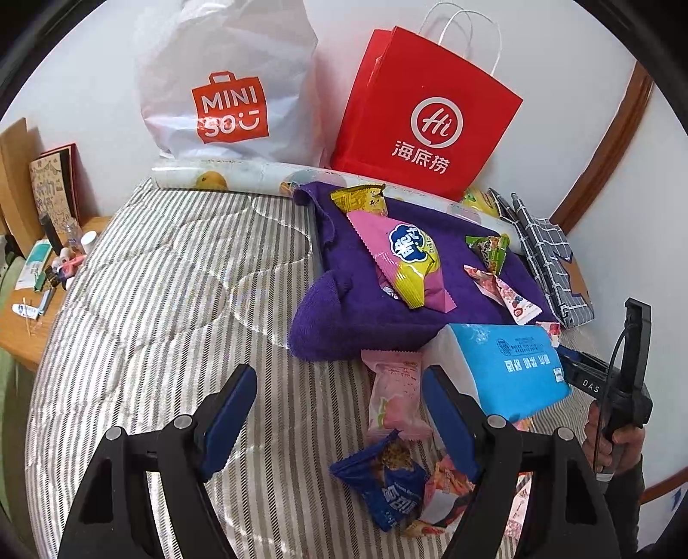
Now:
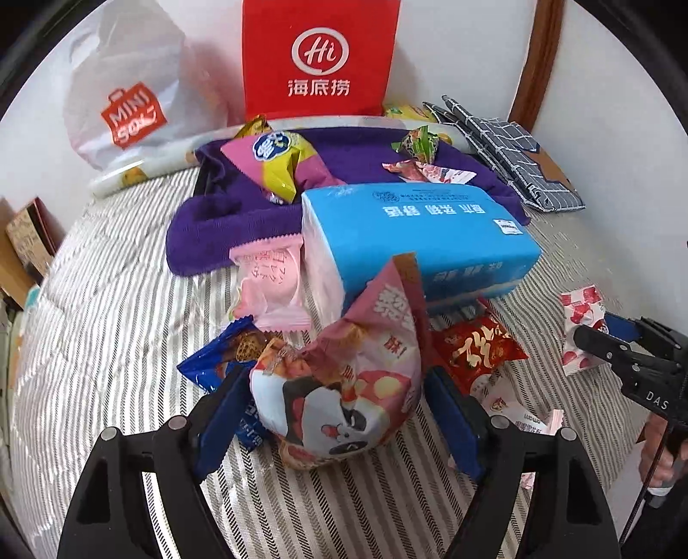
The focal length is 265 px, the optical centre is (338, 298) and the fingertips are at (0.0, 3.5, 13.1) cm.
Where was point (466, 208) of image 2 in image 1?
[541, 360]
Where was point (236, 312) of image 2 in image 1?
[384, 422]
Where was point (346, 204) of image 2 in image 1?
[485, 353]
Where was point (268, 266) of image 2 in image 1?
[405, 381]
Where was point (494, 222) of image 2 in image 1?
[553, 372]
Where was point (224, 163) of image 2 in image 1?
[334, 222]
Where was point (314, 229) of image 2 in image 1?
[457, 365]
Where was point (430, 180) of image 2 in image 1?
[504, 302]
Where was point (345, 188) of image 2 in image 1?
[479, 332]
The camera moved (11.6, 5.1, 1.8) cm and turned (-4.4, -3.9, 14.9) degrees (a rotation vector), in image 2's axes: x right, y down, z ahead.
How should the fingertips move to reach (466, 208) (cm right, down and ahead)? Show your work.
Same point in image 1: (541, 360)
Lens distortion: too large to triangulate
Estimated depth ≈ 15.3 cm
Right of the camera ≈ 8.4 cm
Down from the camera ≈ -5.9 cm
From the fingertips = (right, down, depth) − fingertips = (8.4, -5.9, 15.3) − (0.0, 3.5, 13.1) = (8.4, -9.4, 2.2) cm
If I closed now, would that point be between the fingertips? no
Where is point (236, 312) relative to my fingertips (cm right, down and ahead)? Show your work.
Same point in image 1: (384, 422)
Lens distortion: small
Without the rotation = (384, 422) rotated by (4.4, 3.9, -14.9) degrees = (429, 382)
Disparity in x = 429 − 236 = 193 px
Pixels from centre = 429 − 338 = 91 px
Depth = (focal length × move right − pixels from centre × move ahead) ÷ disparity = (265 × 11.6 − 91 × 1.8) ÷ 193 = (3074 − 163.8) ÷ 193 = 2910.2 ÷ 193 = 15.1 cm
Right of the camera ≈ -6.2 cm
Down from the camera ≈ 0.8 cm
From the fingertips = (right, down, depth) − fingertips = (-6.2, 0.8, 15.1) − (0.0, 3.5, 13.1) = (-6.2, -2.7, 2.0) cm
If I closed now, would that point be between the fingertips? no
